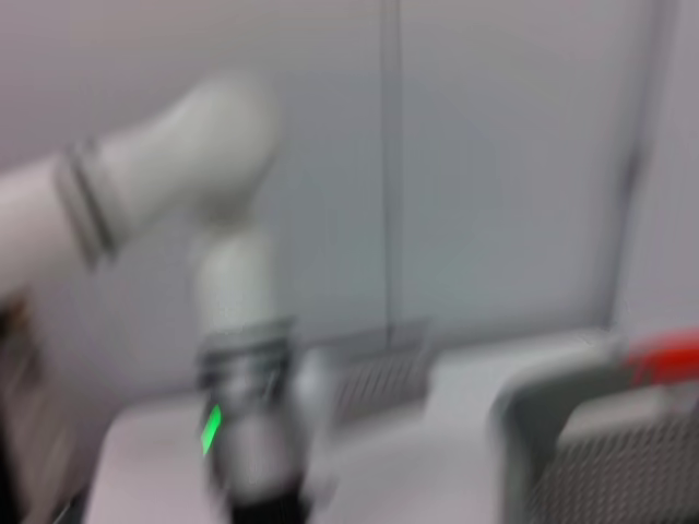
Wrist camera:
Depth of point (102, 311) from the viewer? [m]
0.726m
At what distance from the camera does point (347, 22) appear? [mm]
608mm
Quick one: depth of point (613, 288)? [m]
0.821m
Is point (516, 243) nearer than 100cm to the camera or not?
yes
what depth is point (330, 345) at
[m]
0.798m
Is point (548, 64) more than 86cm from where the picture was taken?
no
